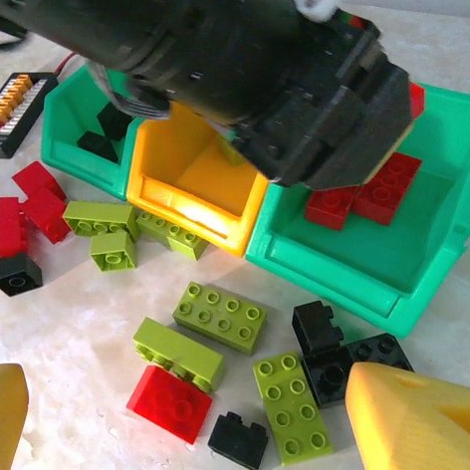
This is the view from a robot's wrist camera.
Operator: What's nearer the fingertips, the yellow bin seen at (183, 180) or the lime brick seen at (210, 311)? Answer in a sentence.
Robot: Between the yellow bin seen at (183, 180) and the lime brick seen at (210, 311), the closer to the fingers is the lime brick.
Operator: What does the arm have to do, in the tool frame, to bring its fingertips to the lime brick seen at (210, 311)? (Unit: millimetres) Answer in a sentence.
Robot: Using the gripper's own axes, the move from the fingertips to the lime brick seen at (210, 311) is 19 millimetres right, 106 millimetres down and 170 millimetres forward.
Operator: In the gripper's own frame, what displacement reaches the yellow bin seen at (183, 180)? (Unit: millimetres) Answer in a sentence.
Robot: Measured from the fingertips in gripper coordinates, the yellow bin seen at (183, 180) lies 1 millimetre left, 48 millimetres down and 304 millimetres forward.
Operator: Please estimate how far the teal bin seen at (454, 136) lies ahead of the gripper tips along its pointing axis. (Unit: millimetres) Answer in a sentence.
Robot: The axial distance from the jaws to the teal bin seen at (454, 136) is 242 millimetres.
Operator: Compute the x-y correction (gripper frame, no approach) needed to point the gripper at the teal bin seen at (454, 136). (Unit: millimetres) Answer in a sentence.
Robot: Aligning the claw with the teal bin seen at (454, 136) in the end effector's frame takes 214 millimetres right and 9 millimetres up.
